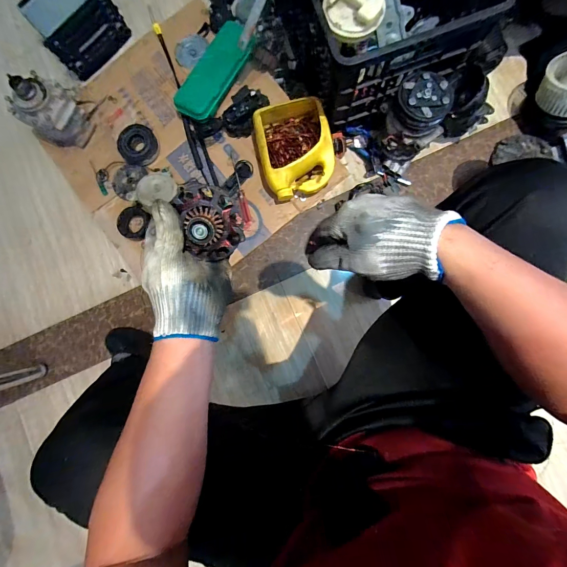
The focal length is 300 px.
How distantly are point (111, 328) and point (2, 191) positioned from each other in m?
0.550

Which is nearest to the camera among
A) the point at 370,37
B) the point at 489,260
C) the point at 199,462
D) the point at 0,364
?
the point at 489,260

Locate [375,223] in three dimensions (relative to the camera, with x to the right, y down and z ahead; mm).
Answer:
(79, -51, 258)

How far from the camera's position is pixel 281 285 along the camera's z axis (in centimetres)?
82.6

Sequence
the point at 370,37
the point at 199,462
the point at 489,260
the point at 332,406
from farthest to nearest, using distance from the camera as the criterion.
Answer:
the point at 370,37
the point at 332,406
the point at 199,462
the point at 489,260

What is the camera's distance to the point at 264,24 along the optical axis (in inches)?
32.91

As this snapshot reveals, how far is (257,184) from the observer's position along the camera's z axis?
32.60 inches

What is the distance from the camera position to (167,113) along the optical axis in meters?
0.869

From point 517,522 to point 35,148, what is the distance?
1.270m

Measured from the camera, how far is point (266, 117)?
0.765 metres

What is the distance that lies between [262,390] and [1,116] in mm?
1097

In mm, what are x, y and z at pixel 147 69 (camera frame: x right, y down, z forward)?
(-395, -622, 882)

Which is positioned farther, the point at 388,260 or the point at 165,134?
the point at 165,134

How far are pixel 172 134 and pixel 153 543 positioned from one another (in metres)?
0.918

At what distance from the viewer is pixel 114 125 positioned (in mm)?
894

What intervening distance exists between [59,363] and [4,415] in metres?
0.192

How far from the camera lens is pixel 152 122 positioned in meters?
0.874

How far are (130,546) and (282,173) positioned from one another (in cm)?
69.7

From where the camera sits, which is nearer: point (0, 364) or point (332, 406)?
point (332, 406)

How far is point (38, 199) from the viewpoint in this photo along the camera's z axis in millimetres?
895

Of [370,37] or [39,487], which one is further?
[370,37]

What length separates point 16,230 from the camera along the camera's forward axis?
89.5cm

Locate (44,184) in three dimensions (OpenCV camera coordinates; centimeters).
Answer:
(-70.6, -29.2, 89.7)
